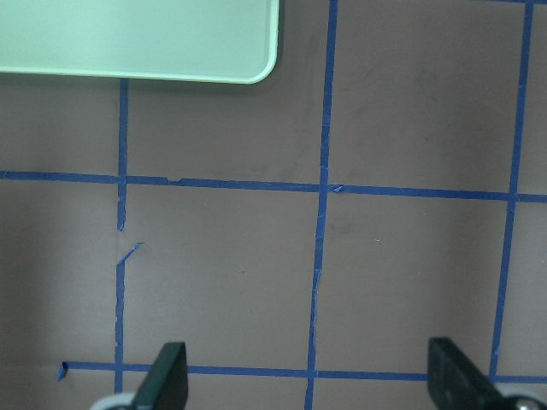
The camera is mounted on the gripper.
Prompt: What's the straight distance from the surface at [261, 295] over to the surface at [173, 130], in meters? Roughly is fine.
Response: That's roughly 0.23 meters.

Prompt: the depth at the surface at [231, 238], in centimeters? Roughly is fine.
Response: It's roughly 49 centimeters from the lens.

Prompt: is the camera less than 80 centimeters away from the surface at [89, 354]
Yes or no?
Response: Yes.

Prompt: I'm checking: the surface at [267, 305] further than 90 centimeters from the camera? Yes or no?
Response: No.

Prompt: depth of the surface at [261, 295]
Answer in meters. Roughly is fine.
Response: 0.50 meters, roughly.

